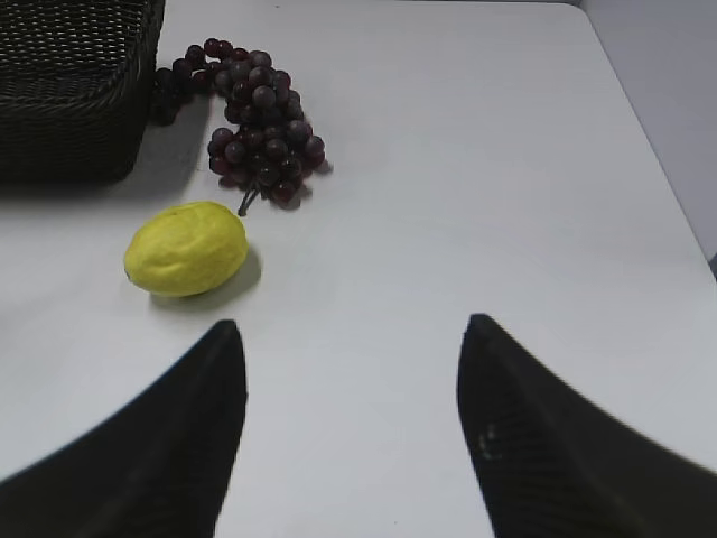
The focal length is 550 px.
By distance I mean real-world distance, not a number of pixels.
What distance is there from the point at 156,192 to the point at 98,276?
9.2 cm

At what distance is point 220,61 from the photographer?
574 millimetres

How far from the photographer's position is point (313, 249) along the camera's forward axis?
43.2cm

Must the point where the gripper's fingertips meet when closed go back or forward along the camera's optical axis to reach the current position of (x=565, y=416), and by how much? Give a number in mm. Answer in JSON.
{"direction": "back", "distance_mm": 40}

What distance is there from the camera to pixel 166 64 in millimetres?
597

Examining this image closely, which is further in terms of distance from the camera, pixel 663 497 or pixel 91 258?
pixel 91 258

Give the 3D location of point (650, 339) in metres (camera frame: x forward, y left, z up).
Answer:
(0.385, -0.201, -0.063)

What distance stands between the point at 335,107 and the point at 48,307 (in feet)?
1.02

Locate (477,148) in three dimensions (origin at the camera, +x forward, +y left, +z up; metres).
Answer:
(0.512, -0.109, 0.093)

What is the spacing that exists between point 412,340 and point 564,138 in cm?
26.8

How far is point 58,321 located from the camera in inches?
15.28

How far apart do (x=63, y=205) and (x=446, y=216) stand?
31.8 cm

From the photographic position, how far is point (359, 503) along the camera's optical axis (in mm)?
313

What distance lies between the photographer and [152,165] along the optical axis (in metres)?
0.49

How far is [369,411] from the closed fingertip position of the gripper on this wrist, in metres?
0.24

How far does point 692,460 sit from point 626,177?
24.8 cm

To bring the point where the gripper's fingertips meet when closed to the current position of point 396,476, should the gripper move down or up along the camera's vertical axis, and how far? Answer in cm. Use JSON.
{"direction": "down", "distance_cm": 10.8}

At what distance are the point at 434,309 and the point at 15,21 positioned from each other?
1.545 ft

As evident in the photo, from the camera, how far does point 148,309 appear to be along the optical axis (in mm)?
395

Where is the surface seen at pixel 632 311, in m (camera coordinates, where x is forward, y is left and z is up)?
(0.399, -0.196, -0.045)

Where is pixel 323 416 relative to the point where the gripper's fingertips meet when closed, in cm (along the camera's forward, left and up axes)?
(22.4, 2.2, -8.0)

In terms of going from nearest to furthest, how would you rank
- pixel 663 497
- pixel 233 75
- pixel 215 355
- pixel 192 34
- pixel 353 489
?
1. pixel 663 497
2. pixel 215 355
3. pixel 353 489
4. pixel 233 75
5. pixel 192 34

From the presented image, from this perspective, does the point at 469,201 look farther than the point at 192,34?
No

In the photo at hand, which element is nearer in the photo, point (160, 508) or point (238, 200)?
point (160, 508)

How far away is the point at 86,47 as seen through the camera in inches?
20.90

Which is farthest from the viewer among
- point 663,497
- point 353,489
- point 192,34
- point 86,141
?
point 192,34

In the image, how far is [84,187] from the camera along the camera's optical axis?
0.47 metres
